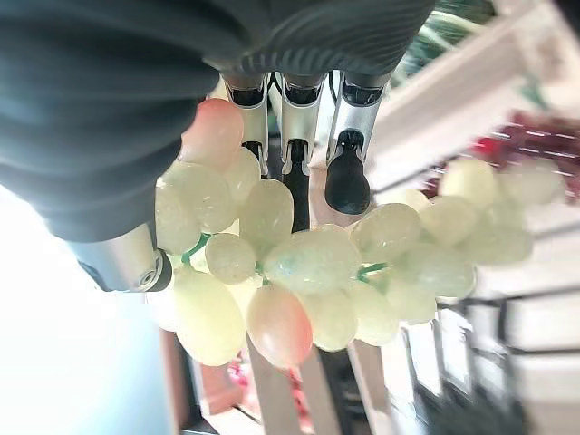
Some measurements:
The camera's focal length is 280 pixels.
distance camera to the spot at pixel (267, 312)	10 centimetres.
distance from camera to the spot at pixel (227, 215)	10 centimetres.
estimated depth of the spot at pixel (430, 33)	35 centimetres.
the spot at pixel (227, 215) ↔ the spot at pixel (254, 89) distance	6 centimetres.
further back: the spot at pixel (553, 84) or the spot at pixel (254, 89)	The spot at pixel (553, 84).
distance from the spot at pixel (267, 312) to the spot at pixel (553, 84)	45 centimetres.
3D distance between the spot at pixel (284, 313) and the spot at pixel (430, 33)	42 centimetres.
